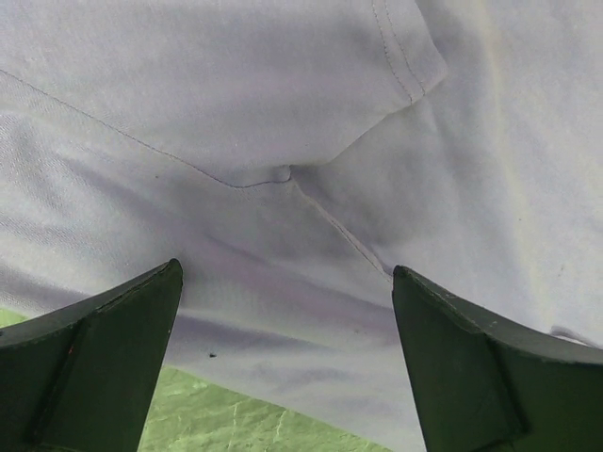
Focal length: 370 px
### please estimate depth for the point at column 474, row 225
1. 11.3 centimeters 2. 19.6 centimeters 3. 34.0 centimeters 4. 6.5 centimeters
2

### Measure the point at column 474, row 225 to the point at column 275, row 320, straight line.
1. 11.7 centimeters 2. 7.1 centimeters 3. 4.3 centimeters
1

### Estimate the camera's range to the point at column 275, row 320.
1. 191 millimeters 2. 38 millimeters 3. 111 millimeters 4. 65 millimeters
1

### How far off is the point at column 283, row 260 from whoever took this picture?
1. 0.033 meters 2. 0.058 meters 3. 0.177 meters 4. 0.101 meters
3

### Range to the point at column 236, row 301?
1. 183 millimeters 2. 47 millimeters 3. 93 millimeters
1

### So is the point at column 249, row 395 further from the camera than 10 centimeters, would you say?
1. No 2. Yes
2

